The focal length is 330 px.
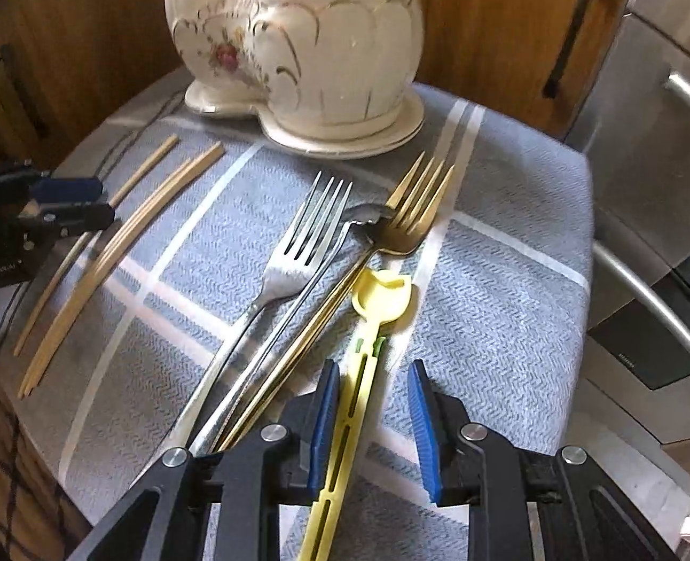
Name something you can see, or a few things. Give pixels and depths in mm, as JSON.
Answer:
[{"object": "ceramic holder", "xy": [322, 48], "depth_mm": 113}, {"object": "yellow plastic utensil", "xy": [354, 396], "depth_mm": 122}, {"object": "silver fork", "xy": [295, 256], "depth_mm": 155}]

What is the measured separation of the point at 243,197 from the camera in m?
0.177

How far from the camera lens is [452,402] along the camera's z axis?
3.69 inches

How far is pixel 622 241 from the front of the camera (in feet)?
0.913

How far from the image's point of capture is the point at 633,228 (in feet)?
0.858

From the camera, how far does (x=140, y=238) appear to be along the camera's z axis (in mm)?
166

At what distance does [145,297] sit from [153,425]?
0.065 m

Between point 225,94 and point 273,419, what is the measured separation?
197mm

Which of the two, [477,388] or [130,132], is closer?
[477,388]

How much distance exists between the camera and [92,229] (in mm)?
164

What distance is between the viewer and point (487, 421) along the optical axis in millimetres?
116

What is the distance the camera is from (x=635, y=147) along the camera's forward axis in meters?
0.206

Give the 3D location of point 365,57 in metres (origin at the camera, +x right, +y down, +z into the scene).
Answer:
(0.007, -0.097, 0.119)

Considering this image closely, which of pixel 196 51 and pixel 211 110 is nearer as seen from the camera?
pixel 196 51

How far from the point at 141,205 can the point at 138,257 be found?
1.62 inches

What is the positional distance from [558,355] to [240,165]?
0.681ft

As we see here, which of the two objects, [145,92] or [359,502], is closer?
[359,502]

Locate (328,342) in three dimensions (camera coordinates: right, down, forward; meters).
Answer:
(-0.007, 0.026, 0.135)
